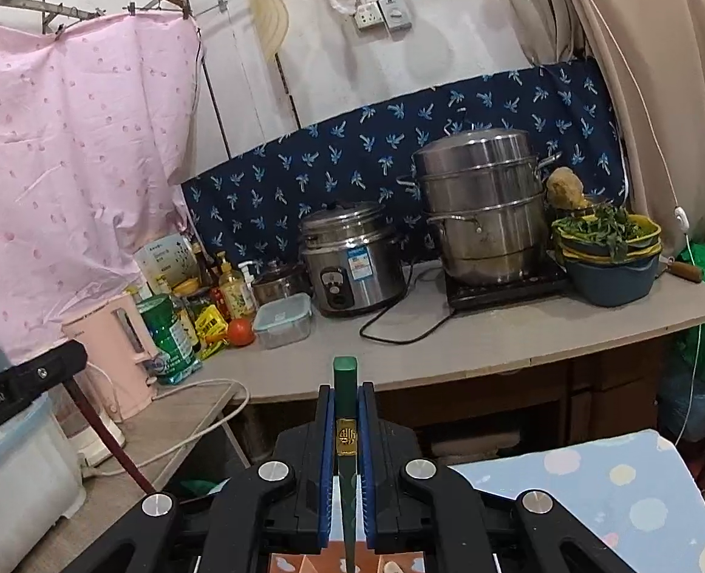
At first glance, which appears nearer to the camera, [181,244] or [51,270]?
[51,270]

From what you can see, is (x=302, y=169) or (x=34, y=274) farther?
(x=302, y=169)

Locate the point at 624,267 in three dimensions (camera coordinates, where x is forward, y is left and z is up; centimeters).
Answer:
(56.8, -50.6, 4.3)

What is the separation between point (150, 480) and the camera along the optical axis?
46.0 centimetres

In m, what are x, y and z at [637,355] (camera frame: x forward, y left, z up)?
(0.643, -0.626, -0.141)

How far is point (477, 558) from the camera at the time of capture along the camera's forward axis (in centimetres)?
4.7

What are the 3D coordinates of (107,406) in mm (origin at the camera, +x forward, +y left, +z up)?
(640, 516, -245)

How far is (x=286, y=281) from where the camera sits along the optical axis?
112.2cm

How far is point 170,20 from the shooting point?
98.3cm

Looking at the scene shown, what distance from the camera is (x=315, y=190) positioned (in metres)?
1.160

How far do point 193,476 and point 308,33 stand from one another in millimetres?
1356

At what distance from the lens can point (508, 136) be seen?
0.679 metres

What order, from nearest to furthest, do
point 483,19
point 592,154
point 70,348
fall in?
point 70,348, point 592,154, point 483,19

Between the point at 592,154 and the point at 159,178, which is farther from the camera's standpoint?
the point at 159,178

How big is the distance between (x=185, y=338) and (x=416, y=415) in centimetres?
59.2

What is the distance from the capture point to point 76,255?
765 mm

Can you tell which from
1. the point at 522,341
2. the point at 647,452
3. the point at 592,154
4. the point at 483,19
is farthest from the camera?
the point at 483,19

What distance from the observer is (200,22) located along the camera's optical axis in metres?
1.098

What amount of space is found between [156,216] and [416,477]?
1.281 meters

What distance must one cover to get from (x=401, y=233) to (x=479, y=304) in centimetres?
45.8

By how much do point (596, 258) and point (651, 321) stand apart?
0.543 feet

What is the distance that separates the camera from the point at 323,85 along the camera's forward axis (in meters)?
1.139

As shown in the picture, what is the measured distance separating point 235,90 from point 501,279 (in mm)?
1100
